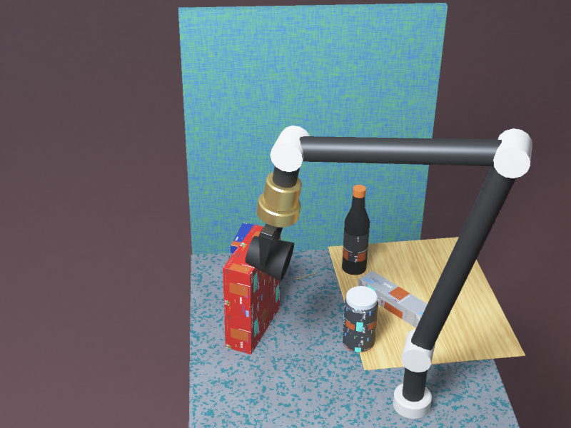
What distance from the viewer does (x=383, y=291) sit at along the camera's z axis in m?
2.11

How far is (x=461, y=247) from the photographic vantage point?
160.6cm

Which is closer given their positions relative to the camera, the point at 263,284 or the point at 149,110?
the point at 263,284

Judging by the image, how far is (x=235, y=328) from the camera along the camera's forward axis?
1966mm

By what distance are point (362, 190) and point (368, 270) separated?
0.23 metres

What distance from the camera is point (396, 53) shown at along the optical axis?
7.832 feet

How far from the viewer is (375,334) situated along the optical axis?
6.548 ft

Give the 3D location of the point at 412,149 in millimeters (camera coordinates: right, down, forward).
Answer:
(210, -107, 1524)

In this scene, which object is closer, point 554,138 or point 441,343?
point 441,343

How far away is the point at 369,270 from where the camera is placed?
7.350 ft

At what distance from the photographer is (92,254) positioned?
3718 millimetres

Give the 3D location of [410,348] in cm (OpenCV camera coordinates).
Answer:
(23.8, 25.7, 175.5)

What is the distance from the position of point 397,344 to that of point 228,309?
0.39 metres

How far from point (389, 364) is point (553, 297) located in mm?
1755

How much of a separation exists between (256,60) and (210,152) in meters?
0.30

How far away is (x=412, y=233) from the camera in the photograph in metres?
2.72

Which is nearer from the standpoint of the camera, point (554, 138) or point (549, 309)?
point (549, 309)
